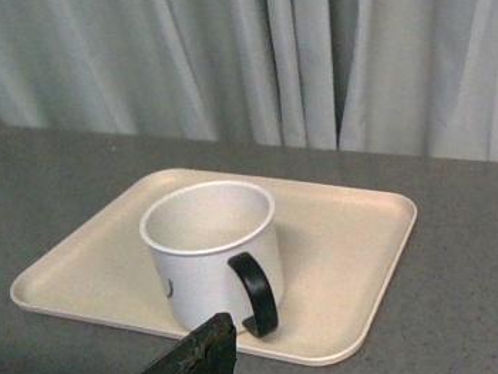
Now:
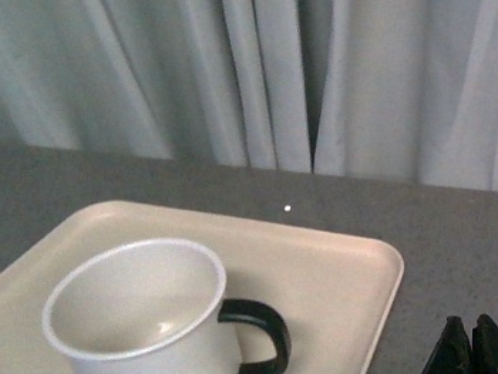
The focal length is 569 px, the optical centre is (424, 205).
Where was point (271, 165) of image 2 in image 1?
[302, 144]
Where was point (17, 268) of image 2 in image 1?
[102, 216]
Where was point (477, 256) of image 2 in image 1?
[477, 208]
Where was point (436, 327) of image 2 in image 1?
[444, 256]
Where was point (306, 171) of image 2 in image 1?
[332, 148]
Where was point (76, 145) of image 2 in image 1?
[135, 132]
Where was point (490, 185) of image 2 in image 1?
[488, 157]
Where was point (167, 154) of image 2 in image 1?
[214, 136]
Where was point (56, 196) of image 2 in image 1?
[123, 169]
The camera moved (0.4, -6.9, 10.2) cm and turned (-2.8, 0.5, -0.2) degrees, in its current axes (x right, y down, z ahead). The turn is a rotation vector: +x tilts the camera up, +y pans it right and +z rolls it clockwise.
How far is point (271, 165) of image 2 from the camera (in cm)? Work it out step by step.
Same point in image 1: (302, 144)
Lens distortion: small
Without the rotation = (302, 144) rotated by (2.8, -0.5, 0.2) degrees = (296, 115)
Shift in y = 115 - 165 = -50 px
Pixels from centre = 115 - 205 = -90 px
Depth = (focal length · move down - pixels from centre · move ahead) / shift = (569 · (-6.9) - (-90) · 10.2) / (-50) = (-3926.1 - (-918)) / (-50) = -3008.1 / (-50) = 60.2 cm
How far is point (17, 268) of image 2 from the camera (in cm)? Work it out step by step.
Same point in image 1: (102, 216)
Lens distortion: too large to triangulate
Depth by eye ≈ 45.7 cm
